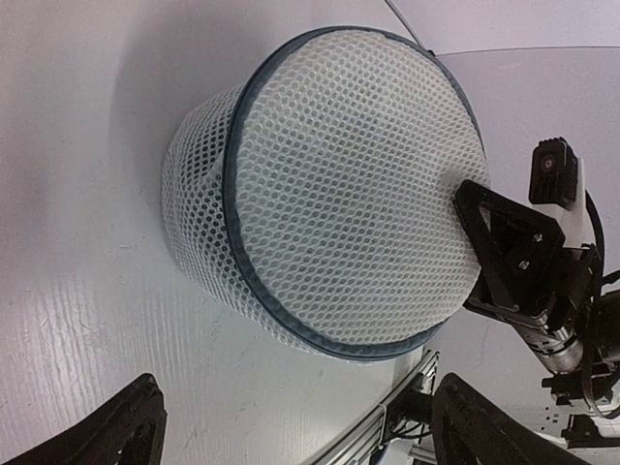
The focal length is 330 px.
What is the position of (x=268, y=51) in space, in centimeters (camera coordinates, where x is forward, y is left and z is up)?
(26.1, 2.9, 15.4)

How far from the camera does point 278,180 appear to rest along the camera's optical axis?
126 mm

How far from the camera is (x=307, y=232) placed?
0.132m

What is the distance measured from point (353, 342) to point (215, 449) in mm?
197

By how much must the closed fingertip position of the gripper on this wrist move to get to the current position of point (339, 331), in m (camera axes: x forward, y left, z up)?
(0.042, -0.017, 0.008)

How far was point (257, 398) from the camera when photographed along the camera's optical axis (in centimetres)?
27.5

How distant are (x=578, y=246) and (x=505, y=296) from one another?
81 mm

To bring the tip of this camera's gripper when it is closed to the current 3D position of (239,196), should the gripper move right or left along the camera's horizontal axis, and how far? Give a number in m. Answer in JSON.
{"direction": "left", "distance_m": 0.021}

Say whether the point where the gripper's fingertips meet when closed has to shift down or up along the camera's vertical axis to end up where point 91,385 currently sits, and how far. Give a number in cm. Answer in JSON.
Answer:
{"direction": "down", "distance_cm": 4.3}

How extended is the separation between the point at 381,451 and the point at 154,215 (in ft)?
1.990

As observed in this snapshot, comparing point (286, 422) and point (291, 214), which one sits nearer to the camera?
point (291, 214)

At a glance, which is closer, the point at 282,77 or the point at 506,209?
the point at 282,77

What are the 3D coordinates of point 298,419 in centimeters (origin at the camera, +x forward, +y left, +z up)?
(33.0, 0.4, -21.7)

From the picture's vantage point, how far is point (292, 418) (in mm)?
319

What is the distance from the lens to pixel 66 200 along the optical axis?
147mm

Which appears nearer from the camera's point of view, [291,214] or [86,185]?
[291,214]

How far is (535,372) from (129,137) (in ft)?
2.814

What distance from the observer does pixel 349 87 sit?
13.8 centimetres

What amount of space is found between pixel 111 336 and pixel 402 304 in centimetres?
16.7

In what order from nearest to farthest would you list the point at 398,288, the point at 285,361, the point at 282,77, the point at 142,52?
1. the point at 282,77
2. the point at 398,288
3. the point at 142,52
4. the point at 285,361

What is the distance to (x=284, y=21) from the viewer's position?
27.4 centimetres

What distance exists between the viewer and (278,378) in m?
0.298

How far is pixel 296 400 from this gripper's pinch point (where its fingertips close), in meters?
0.267

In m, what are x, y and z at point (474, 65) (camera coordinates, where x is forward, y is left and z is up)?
(0.679, -0.427, 0.403)

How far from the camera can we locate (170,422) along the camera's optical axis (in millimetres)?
202

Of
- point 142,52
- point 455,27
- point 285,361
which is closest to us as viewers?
point 142,52

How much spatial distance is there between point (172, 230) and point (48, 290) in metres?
0.085
